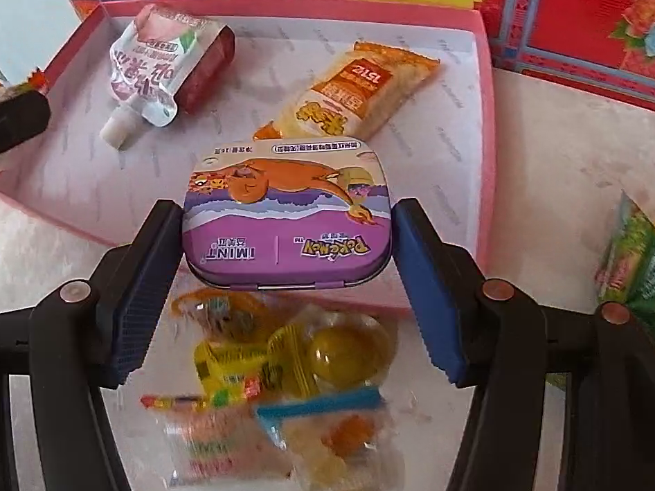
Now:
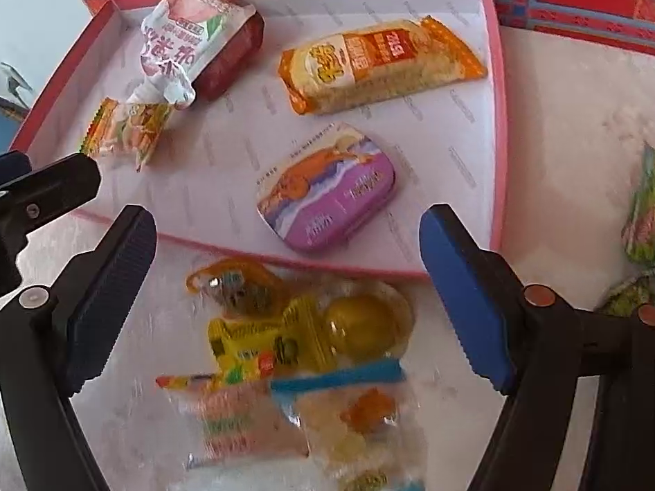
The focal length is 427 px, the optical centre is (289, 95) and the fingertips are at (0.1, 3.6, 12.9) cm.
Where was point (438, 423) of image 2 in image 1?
[414, 447]
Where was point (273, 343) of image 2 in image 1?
[260, 369]
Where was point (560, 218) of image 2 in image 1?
[538, 258]
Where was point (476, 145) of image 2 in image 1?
[462, 184]
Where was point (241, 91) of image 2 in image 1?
[228, 111]
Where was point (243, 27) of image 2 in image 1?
[216, 40]
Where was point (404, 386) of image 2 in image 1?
[383, 412]
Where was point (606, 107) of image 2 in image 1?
[586, 153]
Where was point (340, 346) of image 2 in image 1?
[323, 374]
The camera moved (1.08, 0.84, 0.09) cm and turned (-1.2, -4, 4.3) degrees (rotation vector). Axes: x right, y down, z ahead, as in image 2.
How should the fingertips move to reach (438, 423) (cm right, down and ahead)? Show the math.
In image 1: (414, 447)
Lens distortion: too large to triangulate
Depth ≈ 10.6 cm
Right of the camera ≈ 5.0 cm
Down from the camera ≈ 11.1 cm
Offset = (right, down, depth) - fingertips = (5.0, 11.1, 10.6) - (0.1, 3.6, 12.9) = (4.9, 7.5, -2.3) cm
Is that point where the fingertips would close? no
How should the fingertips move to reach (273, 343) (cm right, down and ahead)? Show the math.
In image 1: (260, 369)
Lens distortion: large, but it mostly cancels out here
With the camera's turn undone = (260, 369) rotated by (1.2, 4, -4.3) degrees = (310, 357)
Shift in x = 310 - 273 = 37 px
Pixels from centre = 310 - 289 = 21 px
Depth = (focal length · move right - pixels from centre · move ahead) / shift = (427 · 1.08 - 21 · 0.09) / 37 = (461.16 - 1.89) / 37 = 459.27 / 37 = 12.4 cm
Right of the camera ≈ -0.5 cm
Down from the camera ≈ 8.2 cm
Offset = (right, down, depth) - fingertips = (-0.5, 8.2, 12.4) - (0.1, 3.6, 12.9) = (-0.6, 4.6, -0.5) cm
Is that point where the fingertips would close? no
